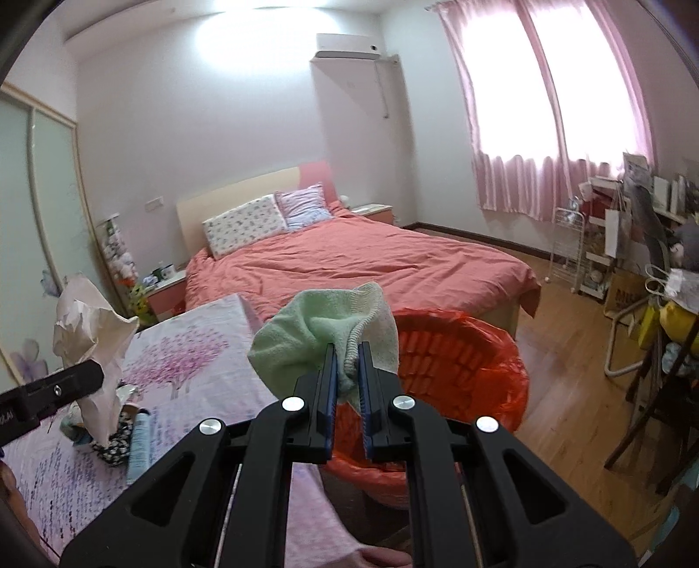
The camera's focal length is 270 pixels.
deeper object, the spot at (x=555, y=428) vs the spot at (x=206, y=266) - The spot at (x=206, y=266).
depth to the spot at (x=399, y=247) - 1.41 m.
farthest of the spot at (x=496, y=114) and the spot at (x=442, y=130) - The spot at (x=442, y=130).
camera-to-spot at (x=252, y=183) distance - 2.17 m.
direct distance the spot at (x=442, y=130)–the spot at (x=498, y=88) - 0.87 m.
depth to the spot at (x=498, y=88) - 1.60 m.
